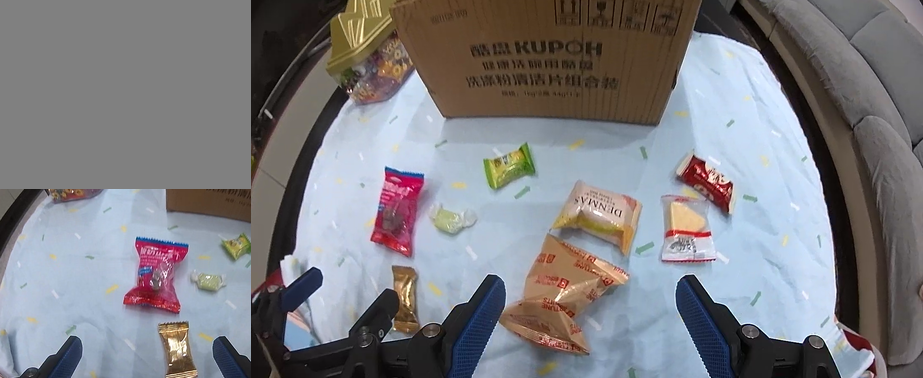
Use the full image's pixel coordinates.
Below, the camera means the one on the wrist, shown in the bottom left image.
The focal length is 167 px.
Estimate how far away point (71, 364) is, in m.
0.090
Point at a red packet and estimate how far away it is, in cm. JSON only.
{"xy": [156, 275], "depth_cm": 15.7}
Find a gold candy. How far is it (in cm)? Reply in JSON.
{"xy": [177, 352], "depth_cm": 14.8}
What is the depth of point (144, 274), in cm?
15.9
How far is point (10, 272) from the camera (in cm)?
20.8
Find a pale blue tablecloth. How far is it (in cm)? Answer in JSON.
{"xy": [67, 275], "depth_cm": 19.5}
